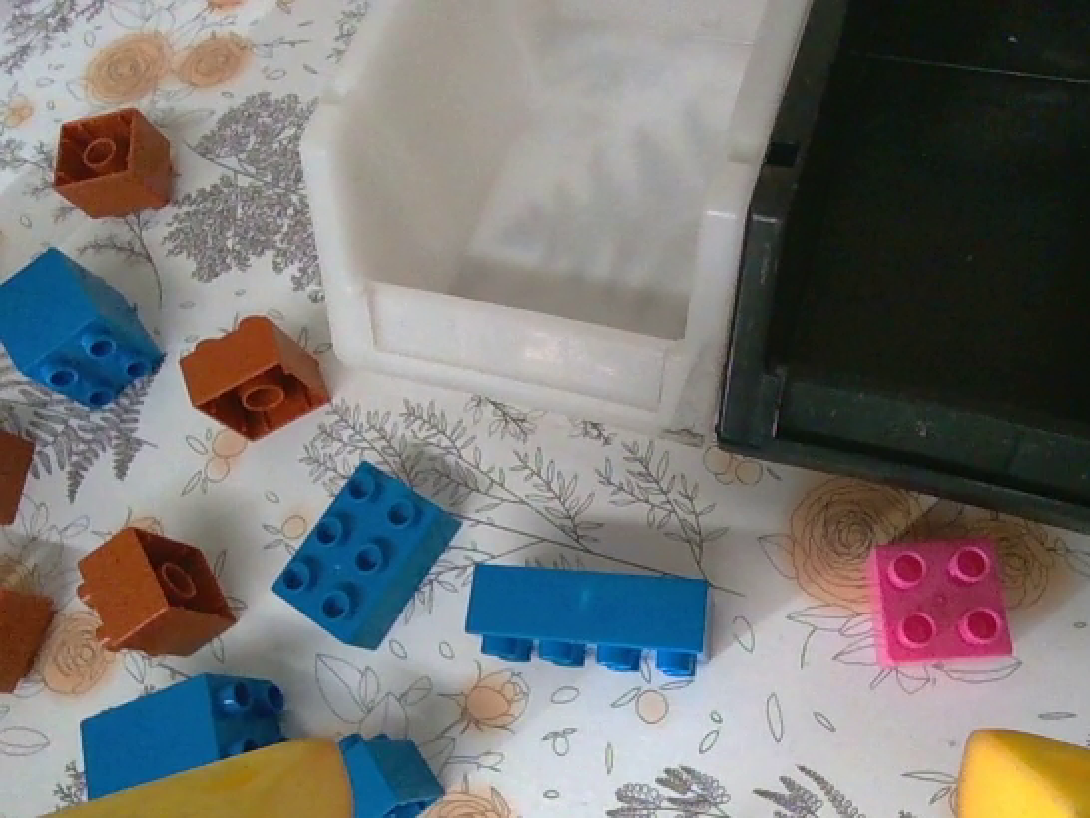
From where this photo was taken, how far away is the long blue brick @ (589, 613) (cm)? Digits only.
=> 20.4
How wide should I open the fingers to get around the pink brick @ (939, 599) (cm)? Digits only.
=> 3.4
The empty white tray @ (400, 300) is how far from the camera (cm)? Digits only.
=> 22.6
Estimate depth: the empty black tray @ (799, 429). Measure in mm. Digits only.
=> 208
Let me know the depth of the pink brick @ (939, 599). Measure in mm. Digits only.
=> 204
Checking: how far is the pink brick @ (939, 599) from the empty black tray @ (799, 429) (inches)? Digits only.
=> 2.3
